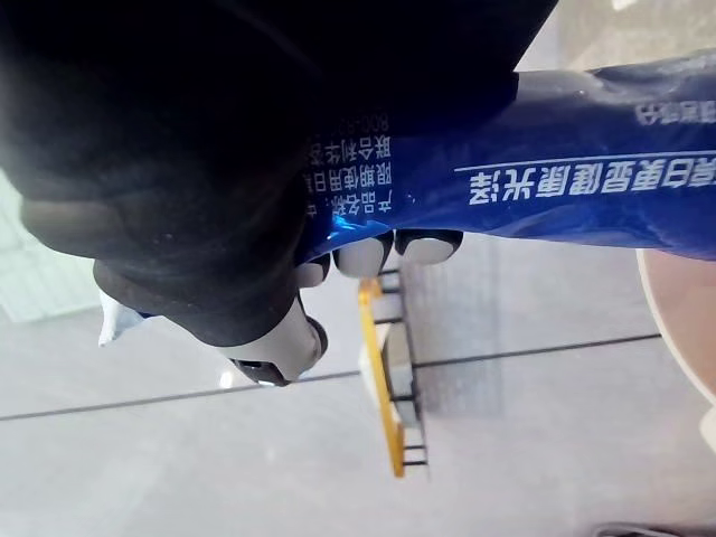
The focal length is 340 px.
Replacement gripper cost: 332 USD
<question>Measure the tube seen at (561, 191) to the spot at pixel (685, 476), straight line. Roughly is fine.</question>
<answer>About 0.75 meters</answer>
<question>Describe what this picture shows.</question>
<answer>A black robotic hand with pale grey fingertip parts grips a blue tube with white Chinese text above a light grey surface, with a yellow and black object below.</answer>
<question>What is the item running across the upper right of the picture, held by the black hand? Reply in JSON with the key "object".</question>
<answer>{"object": "tube"}</answer>
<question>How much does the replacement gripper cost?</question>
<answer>332 USD</answer>
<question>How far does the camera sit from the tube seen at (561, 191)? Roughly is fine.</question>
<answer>About 0.09 meters</answer>
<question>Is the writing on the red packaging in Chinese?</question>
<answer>The writing is Chinese, but the packaging is blue, not red.</answer>
